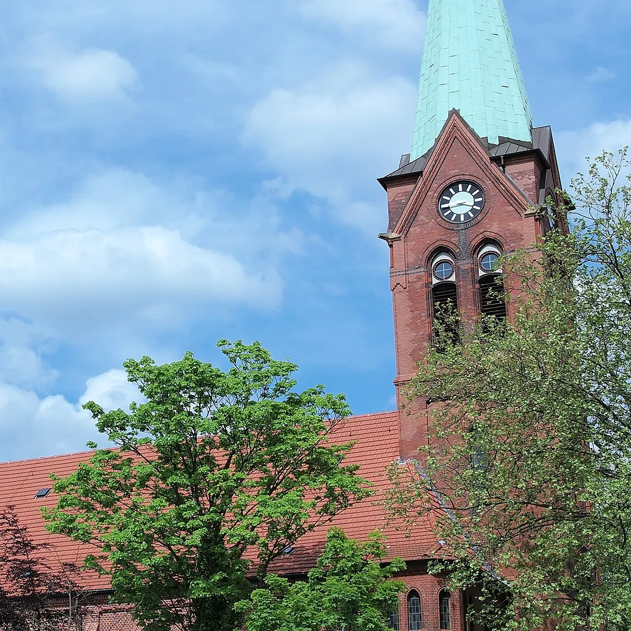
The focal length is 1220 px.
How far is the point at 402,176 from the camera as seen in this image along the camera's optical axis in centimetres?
4476

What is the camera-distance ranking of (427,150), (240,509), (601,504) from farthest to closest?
(427,150), (240,509), (601,504)

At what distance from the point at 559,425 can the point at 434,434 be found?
16.6ft

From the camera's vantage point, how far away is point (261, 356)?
3574 cm

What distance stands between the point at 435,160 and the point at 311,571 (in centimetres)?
1902

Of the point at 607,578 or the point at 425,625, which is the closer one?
the point at 607,578

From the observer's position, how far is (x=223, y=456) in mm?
38504

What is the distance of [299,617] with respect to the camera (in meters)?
27.6

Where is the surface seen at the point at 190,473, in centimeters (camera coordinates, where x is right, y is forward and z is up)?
(-365, 3542, -459)

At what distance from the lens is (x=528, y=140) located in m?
44.0

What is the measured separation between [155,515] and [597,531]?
13053 mm

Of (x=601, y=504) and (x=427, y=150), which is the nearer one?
(x=601, y=504)

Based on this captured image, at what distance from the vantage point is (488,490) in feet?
99.2

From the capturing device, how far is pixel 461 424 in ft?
106

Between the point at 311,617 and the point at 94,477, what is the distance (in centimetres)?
1020

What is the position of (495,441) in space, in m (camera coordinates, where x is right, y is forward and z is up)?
(4.30, 29.65, -3.01)

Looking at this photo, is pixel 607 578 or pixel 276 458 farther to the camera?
pixel 276 458

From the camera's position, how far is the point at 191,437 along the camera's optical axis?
3519cm

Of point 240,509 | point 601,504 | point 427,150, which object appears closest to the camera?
point 601,504

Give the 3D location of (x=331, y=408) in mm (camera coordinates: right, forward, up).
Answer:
(469, 36046, -2727)

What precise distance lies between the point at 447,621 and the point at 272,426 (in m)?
8.28

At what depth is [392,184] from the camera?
45.0m

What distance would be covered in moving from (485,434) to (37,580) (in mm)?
14636
